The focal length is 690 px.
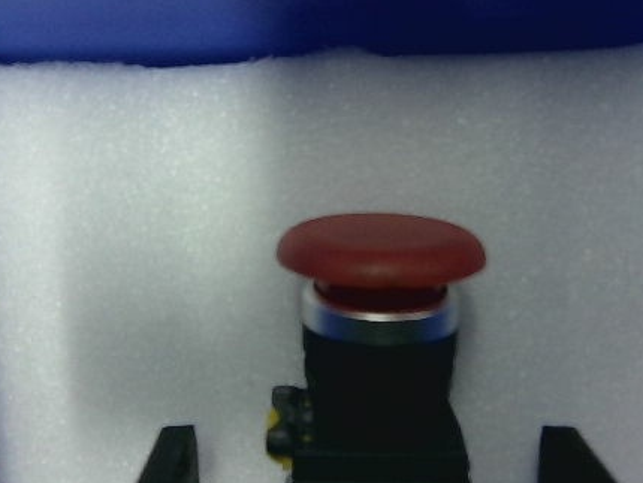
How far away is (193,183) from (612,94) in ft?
0.303

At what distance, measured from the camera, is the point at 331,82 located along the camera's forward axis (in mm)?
147

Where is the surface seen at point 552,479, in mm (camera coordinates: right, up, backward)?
(47, -48, -143)

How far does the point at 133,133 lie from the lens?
148 mm

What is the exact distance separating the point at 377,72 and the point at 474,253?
4.6 centimetres

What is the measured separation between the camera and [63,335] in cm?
15.6

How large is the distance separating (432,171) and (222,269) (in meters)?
0.051

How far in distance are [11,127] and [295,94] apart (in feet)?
0.201

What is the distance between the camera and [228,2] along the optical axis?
5.21 inches

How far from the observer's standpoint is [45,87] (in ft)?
0.480

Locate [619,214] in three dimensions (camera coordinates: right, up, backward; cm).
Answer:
(6.5, 0.6, -15.2)

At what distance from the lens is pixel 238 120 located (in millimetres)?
148

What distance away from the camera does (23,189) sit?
0.491 ft

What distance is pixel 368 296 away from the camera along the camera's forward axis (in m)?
0.124

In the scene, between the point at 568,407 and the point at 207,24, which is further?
the point at 568,407

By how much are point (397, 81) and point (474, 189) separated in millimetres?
29

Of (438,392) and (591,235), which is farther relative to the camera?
(591,235)

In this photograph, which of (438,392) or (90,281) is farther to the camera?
(90,281)

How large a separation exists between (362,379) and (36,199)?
0.081 meters

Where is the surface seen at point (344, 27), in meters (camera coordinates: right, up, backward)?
(0.005, 0.044, -0.141)

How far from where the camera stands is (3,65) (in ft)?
0.483
